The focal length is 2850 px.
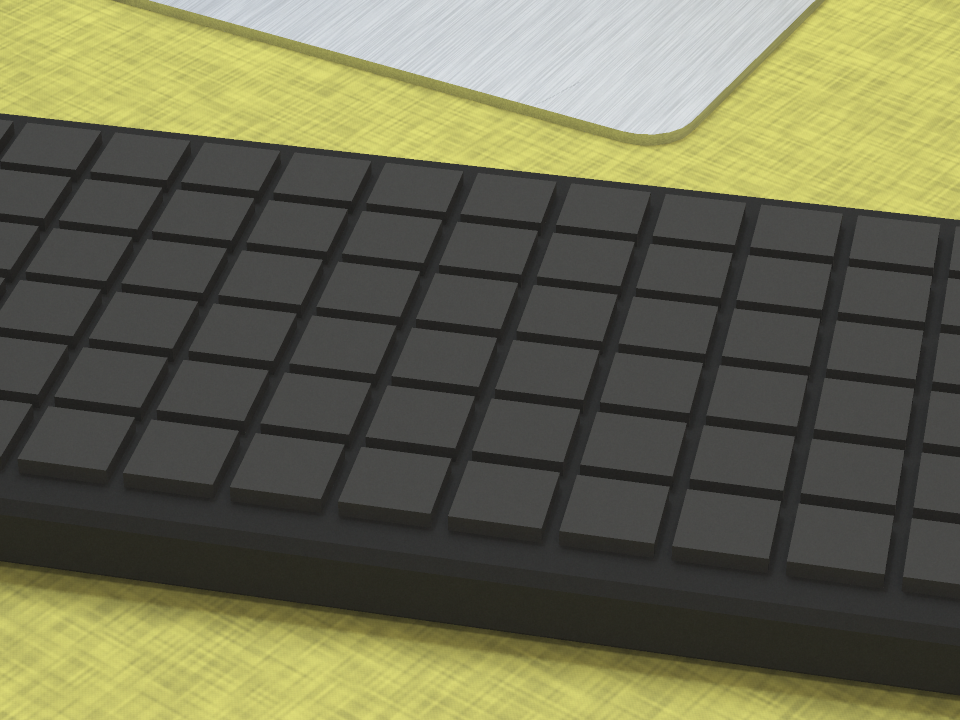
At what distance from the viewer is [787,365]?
1.689 ft

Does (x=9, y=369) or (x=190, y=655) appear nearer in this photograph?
(x=190, y=655)

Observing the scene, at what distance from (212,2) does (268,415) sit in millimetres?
187

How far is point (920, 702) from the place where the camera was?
46.4 centimetres

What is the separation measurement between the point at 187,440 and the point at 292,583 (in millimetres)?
34

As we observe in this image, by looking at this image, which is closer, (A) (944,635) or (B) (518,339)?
(A) (944,635)

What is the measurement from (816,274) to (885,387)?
0.04 meters

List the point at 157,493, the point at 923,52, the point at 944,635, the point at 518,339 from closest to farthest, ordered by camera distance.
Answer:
1. the point at 944,635
2. the point at 157,493
3. the point at 518,339
4. the point at 923,52

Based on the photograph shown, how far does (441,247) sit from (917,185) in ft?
0.36

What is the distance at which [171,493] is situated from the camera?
48.8cm

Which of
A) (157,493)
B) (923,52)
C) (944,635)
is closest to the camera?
(944,635)

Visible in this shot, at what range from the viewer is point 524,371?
513 mm

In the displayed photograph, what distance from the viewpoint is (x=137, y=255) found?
1.806 ft

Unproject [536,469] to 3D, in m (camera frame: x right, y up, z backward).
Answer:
(0.010, -0.019, -0.488)

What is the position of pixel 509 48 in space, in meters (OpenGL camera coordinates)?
(0.007, 0.070, -0.644)

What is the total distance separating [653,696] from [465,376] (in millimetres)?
76

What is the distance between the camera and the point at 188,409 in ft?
1.65

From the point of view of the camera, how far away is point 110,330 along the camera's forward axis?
0.52 metres

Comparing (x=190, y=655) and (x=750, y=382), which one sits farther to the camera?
(x=750, y=382)

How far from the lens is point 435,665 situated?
1.548ft

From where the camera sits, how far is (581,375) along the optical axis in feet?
1.68

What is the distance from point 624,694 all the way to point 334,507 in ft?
0.20

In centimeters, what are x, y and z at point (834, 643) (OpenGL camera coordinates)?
(5.8, -4.6, -46.3)
